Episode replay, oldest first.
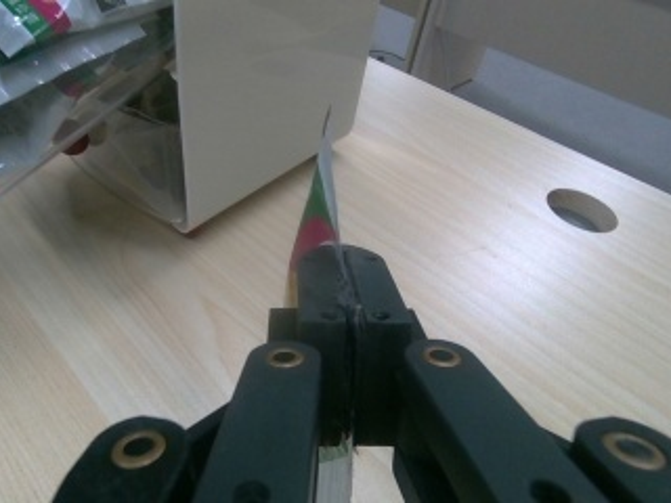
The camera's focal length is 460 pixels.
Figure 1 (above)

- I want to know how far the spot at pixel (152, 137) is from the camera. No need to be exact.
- The spot at pixel (152, 137) is at a depth of 20cm.
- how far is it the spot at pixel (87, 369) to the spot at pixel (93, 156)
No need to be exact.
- The real-world distance between the spot at pixel (87, 369) and the spot at pixel (93, 156) is approximately 11cm.
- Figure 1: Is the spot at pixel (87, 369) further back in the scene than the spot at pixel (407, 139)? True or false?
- false
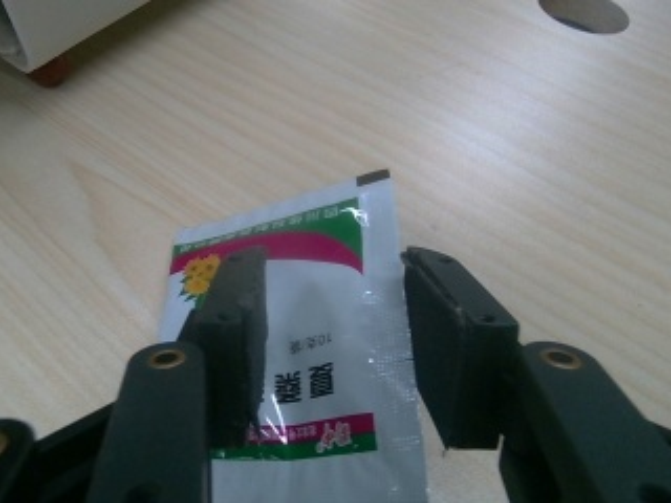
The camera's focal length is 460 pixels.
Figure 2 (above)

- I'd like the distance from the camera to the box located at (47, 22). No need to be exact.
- The camera sees the box located at (47, 22) at a depth of 15cm.
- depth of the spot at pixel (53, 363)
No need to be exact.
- The estimated depth of the spot at pixel (53, 363) from the camera is 12cm.
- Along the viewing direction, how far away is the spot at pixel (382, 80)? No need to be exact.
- The z-distance from the camera to the spot at pixel (382, 80) is 21cm.
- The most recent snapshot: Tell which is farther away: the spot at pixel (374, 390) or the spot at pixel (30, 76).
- Comparing how far the spot at pixel (374, 390) and the spot at pixel (30, 76) are from the camera, the farther is the spot at pixel (30, 76).
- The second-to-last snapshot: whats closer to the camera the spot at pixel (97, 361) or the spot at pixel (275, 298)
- The nearer to the camera, of the spot at pixel (97, 361) and the spot at pixel (275, 298), is the spot at pixel (97, 361).
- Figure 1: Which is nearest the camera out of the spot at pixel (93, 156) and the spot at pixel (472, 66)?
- In the depth comparison of the spot at pixel (93, 156) and the spot at pixel (472, 66), the closer one is the spot at pixel (93, 156).
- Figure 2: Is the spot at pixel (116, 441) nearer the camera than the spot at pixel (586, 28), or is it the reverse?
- Comparing how far the spot at pixel (116, 441) and the spot at pixel (586, 28) are from the camera, the nearer is the spot at pixel (116, 441).
